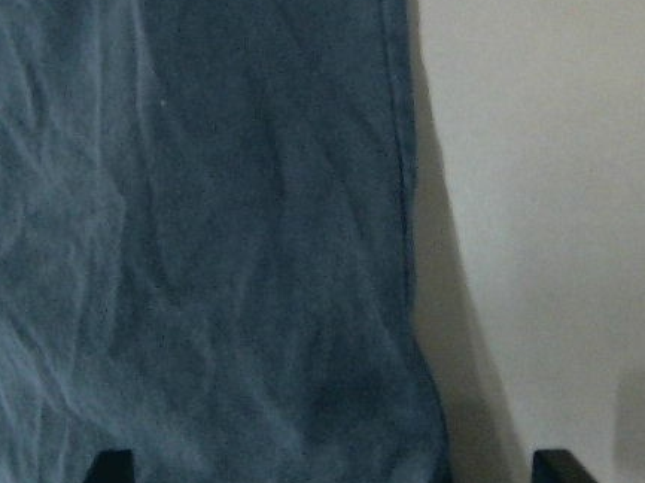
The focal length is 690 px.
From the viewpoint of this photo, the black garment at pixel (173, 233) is 18.8 cm away.
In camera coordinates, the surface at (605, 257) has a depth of 16.0 cm.
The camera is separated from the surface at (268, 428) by 18.3 cm.
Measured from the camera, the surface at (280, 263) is 18.2 cm away.
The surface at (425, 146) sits 17.5 cm from the camera.
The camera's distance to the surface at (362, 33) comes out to 17.3 cm.
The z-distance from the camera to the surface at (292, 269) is 18.1 cm.
